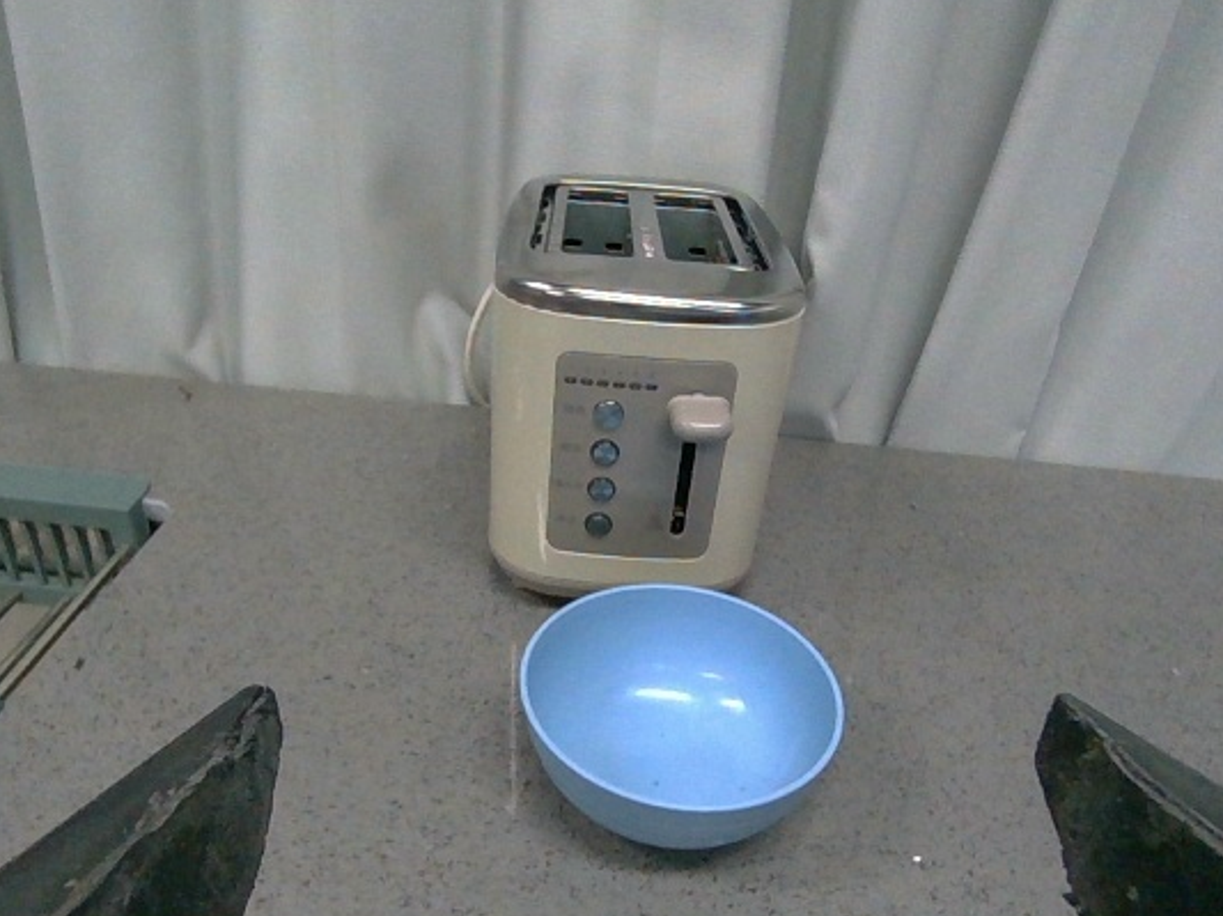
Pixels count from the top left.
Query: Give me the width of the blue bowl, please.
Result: 0.129 metres
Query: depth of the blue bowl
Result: 0.439 metres
